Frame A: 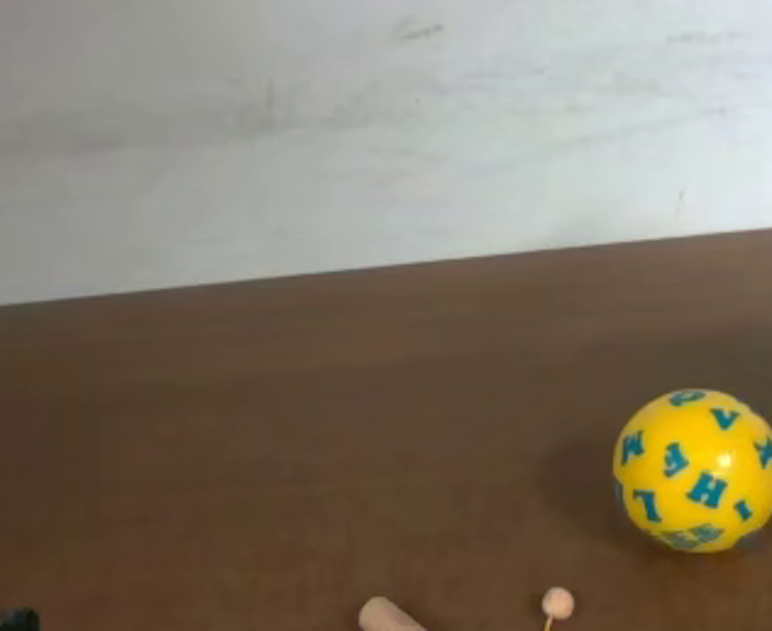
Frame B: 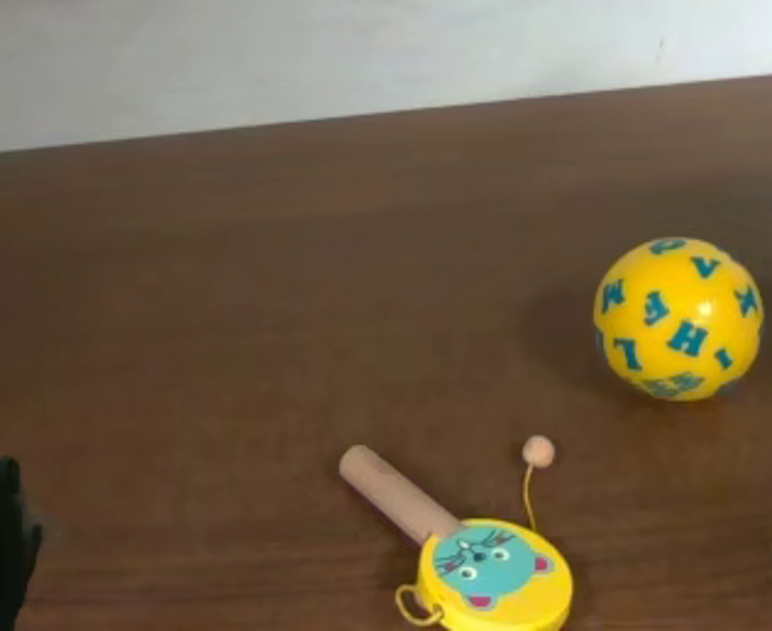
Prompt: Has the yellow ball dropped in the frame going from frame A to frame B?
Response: no

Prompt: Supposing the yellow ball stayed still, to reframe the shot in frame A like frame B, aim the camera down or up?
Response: down

